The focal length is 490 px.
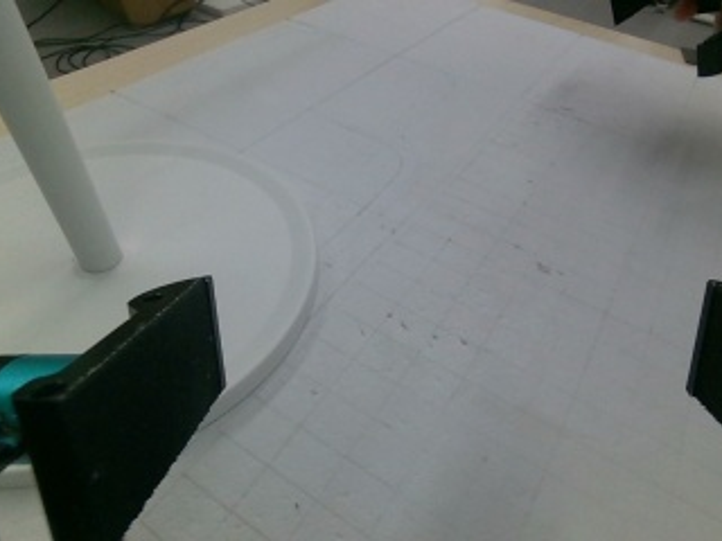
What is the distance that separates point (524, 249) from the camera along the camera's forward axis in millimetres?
282

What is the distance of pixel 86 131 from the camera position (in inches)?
13.52

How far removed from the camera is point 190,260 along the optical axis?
0.832 ft

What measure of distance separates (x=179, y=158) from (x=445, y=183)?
168 mm

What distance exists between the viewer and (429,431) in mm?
203

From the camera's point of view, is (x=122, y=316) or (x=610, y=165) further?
(x=610, y=165)

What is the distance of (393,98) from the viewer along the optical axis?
40.0 cm

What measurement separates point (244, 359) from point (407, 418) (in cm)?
7.3

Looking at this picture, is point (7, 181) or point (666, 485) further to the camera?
point (7, 181)

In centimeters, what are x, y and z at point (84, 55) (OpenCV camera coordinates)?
(-94.5, -74.2, 176.7)

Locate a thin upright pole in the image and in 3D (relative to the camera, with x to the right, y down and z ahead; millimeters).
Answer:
(34, 136), at (-123, -51, 197)

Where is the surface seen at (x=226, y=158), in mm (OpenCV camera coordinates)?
(-83, -69, 313)

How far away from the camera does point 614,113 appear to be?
404 mm

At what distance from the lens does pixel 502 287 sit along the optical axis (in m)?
0.261

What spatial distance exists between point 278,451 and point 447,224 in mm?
164

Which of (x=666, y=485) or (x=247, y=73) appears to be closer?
(x=666, y=485)

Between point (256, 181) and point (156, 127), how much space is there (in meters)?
0.105

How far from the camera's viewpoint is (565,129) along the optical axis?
14.95 inches
